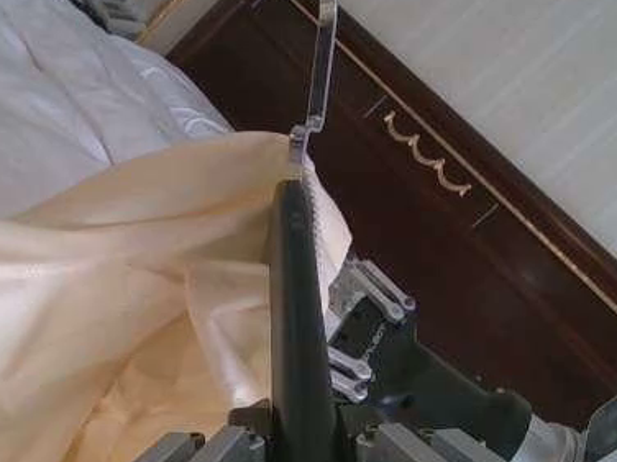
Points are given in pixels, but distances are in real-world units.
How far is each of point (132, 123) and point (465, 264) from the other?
1088mm

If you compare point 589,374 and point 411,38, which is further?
point 411,38

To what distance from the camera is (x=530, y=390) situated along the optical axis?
169.9 centimetres

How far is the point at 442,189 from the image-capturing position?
1.907m

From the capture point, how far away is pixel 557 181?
6.080 ft

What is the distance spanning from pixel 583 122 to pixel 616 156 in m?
0.132

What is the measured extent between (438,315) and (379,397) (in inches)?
59.18

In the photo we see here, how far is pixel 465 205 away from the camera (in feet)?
6.139

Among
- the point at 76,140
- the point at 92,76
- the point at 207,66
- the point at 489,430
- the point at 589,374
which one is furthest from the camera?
the point at 207,66

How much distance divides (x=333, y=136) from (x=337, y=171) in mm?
118

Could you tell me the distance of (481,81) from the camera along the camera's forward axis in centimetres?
199.6

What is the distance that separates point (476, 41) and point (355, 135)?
45.7 centimetres

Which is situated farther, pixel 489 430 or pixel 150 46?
pixel 150 46

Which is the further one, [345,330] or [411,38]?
[411,38]

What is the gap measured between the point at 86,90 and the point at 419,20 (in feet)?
4.374

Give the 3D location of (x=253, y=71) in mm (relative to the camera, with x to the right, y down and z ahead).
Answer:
(-191, -544, 2240)

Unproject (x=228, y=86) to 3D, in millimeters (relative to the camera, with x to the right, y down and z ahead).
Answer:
(-278, -502, 2265)

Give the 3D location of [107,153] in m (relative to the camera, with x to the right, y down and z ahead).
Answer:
(-0.313, -0.121, 0.997)

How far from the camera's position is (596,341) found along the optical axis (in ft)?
5.486

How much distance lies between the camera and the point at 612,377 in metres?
1.639

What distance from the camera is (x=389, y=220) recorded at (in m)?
1.941

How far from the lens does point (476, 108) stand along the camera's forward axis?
1.981 metres

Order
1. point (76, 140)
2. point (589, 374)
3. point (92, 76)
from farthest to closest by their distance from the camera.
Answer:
point (589, 374) > point (92, 76) > point (76, 140)
